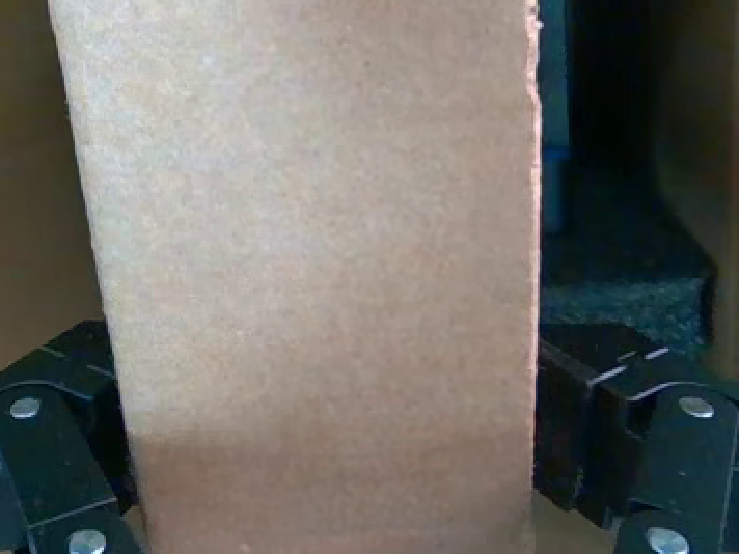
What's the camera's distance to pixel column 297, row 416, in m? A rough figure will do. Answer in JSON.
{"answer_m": 0.12}
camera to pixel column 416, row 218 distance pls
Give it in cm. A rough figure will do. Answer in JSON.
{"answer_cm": 11}
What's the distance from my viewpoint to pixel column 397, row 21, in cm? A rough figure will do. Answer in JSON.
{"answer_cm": 10}
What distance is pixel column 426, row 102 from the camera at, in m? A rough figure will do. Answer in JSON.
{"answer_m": 0.11}
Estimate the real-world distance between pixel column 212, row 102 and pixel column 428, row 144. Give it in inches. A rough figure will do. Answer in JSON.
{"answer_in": 1}
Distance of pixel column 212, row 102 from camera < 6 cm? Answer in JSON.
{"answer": false}
